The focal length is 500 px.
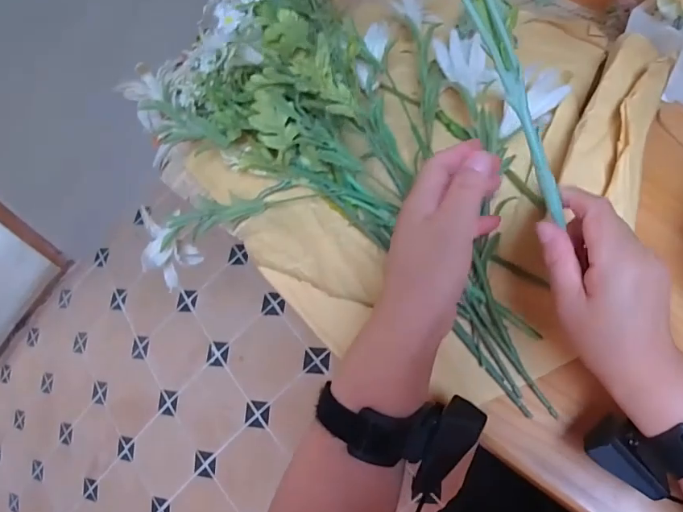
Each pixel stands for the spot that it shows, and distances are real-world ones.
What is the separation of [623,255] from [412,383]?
148mm

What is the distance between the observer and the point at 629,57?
1.284ft

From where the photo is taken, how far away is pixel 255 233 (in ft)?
1.472

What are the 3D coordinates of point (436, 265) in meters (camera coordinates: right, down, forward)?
(0.054, 0.005, 0.279)

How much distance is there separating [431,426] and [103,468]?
51.61 inches

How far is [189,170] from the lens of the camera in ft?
1.769

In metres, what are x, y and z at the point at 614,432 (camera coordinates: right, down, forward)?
(0.169, 0.113, 0.265)

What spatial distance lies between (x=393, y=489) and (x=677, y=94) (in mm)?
487

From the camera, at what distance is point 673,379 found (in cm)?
22.4

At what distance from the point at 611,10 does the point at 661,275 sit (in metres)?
0.416

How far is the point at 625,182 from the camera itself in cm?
33.9

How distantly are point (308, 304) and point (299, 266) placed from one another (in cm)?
4.6

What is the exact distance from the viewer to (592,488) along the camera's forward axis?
30.9cm

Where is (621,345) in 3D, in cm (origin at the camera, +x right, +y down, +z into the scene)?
(15.0, 4.8, 23.5)

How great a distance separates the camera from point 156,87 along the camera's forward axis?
1.723ft

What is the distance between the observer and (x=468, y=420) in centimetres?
30.3

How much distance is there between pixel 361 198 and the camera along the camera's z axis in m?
0.440
